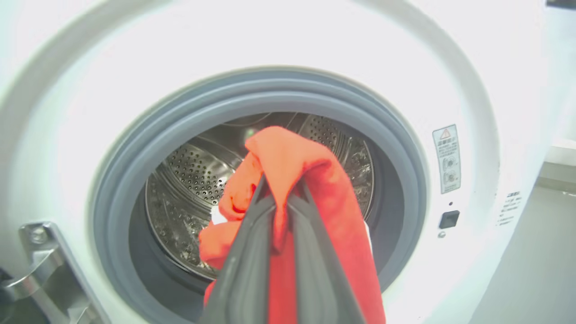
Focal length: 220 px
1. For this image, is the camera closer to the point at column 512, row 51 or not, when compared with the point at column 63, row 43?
no
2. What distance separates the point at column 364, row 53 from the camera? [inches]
The point at column 364, row 53 appears at a camera distance of 6.8 in.
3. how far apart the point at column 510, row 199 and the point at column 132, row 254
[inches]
A straight line from the point at column 510, row 199 to the point at column 132, row 254 would be 16.1 in long.
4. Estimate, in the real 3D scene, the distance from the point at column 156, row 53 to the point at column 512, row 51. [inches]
The distance from the point at column 156, row 53 to the point at column 512, row 51 is 11.0 in.
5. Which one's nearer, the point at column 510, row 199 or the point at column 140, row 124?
Looking at the point at column 510, row 199 and the point at column 140, row 124, what sits nearer the lens is the point at column 140, row 124.
